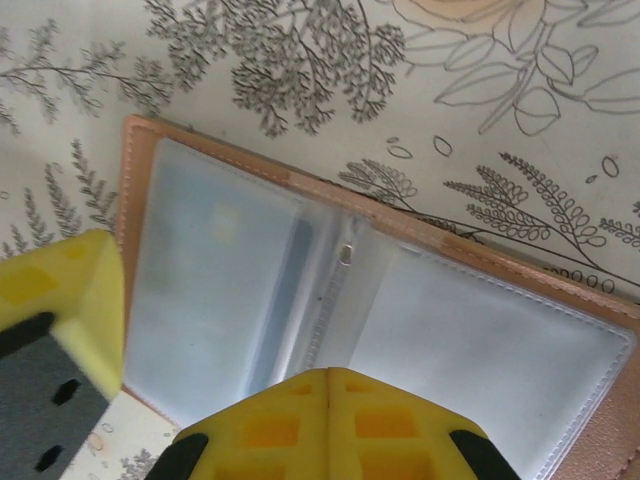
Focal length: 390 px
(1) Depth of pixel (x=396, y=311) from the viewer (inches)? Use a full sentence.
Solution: Pixel (x=396, y=311) lies at roughly 4.2 in from the camera.
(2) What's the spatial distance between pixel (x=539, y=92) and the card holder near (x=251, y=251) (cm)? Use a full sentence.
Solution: The actual distance between pixel (x=539, y=92) and the card holder near (x=251, y=251) is close to 8.1 cm.
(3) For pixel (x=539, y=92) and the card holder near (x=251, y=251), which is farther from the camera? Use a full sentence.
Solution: Checking pixel (x=539, y=92) against the card holder near (x=251, y=251), the farther from the camera turns out to be the card holder near (x=251, y=251).
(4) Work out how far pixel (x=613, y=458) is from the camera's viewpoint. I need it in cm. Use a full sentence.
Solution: From the lens, pixel (x=613, y=458) is about 9.2 cm away.
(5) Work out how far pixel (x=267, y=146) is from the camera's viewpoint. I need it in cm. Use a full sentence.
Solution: Pixel (x=267, y=146) lies at roughly 11.1 cm from the camera.
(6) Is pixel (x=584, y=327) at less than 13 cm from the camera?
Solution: Yes.
